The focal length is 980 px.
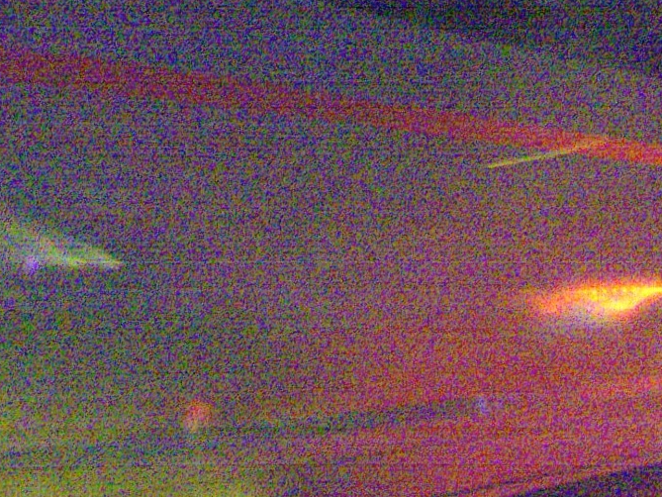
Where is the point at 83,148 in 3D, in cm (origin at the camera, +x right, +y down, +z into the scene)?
(-54, -21, 220)

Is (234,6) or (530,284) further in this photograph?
(530,284)

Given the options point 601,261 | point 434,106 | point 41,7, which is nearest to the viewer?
point 41,7

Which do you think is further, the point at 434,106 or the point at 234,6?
the point at 434,106

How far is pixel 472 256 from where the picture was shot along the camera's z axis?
9.87ft

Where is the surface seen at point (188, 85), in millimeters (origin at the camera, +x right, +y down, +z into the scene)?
(-337, -373, 2359)

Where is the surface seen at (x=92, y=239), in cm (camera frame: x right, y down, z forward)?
(-53, -2, 222)

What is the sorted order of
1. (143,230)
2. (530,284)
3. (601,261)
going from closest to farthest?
(143,230), (530,284), (601,261)

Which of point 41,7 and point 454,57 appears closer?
point 41,7

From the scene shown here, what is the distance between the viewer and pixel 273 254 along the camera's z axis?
8.31ft

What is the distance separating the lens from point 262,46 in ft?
8.22

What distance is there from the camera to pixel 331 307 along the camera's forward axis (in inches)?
104

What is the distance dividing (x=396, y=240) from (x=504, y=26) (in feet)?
2.56

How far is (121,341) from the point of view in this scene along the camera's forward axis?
2.24 metres

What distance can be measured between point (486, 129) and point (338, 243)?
0.68 meters

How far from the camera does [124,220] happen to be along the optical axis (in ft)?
7.41

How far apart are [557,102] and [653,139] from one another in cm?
55

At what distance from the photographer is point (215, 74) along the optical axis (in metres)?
2.42

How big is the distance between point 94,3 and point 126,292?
630mm

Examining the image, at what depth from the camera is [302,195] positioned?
8.43ft

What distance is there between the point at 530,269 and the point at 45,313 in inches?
63.7

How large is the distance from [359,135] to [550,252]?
87 centimetres

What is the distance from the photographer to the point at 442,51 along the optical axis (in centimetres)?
294
